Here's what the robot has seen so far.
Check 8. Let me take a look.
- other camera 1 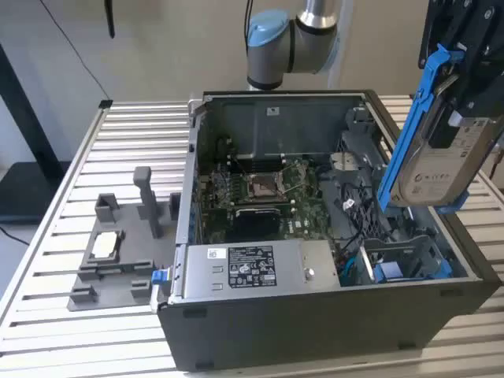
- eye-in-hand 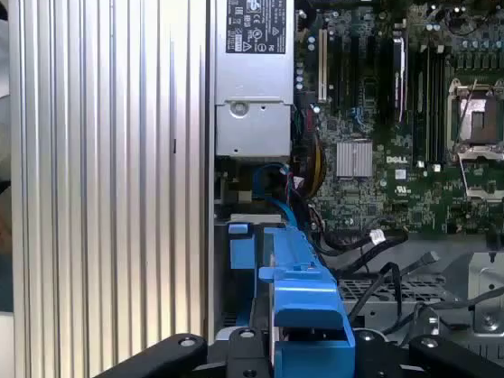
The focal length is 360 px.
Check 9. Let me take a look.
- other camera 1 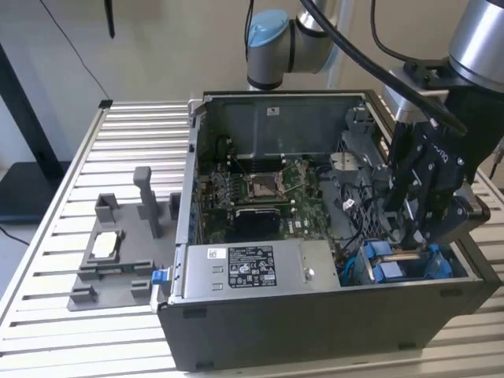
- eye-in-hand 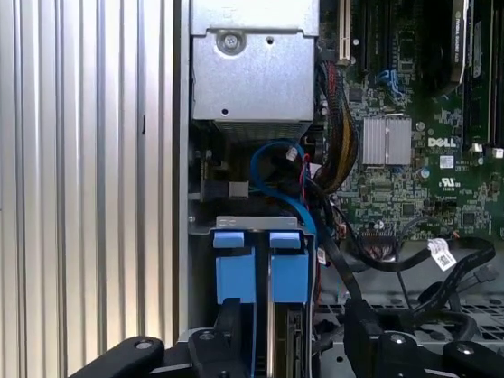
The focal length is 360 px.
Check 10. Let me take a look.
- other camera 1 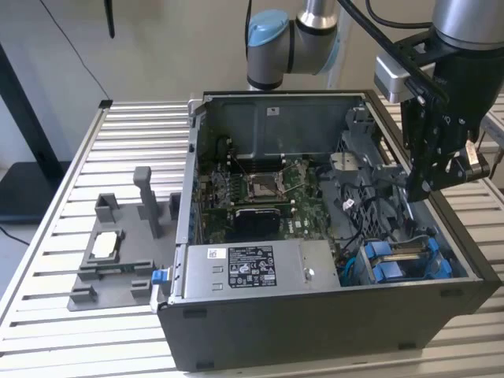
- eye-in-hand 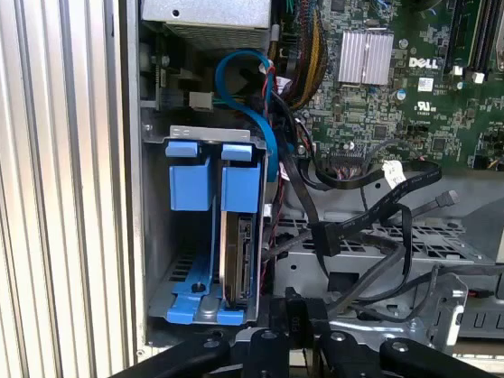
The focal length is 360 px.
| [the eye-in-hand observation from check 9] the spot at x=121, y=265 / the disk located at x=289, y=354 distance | 221 millimetres. |
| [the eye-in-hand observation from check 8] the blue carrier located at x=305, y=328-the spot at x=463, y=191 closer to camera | The blue carrier located at x=305, y=328. |
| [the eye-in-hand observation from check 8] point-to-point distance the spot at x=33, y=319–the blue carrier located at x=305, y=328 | 514 millimetres. |
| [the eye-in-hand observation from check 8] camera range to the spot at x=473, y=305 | 356 millimetres. |
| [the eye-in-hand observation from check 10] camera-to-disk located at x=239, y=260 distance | 221 millimetres. |
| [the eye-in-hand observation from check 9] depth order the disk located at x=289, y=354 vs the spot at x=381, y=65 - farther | The spot at x=381, y=65. |
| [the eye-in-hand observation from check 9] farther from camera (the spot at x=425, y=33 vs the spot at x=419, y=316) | The spot at x=425, y=33. |
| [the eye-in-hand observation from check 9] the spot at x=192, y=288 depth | 199 millimetres. |
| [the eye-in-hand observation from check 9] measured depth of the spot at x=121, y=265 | 358 millimetres. |
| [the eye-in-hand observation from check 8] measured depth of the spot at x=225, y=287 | 388 millimetres. |
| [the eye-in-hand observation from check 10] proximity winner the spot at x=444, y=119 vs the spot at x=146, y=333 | The spot at x=146, y=333. |
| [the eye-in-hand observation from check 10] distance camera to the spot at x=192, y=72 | 248 millimetres. |
